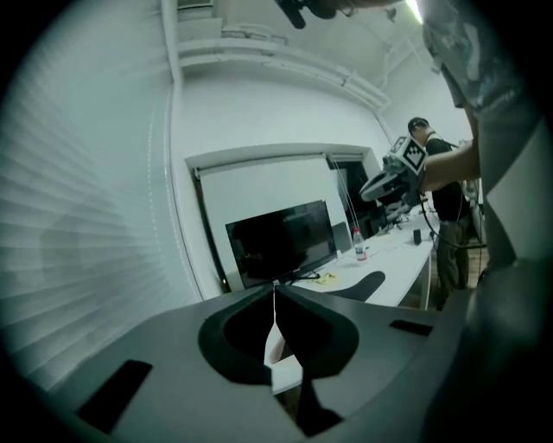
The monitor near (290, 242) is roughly 388 millimeters across.
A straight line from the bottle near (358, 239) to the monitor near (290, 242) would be 412 millimeters long.
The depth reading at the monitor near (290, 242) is 728 millimeters.
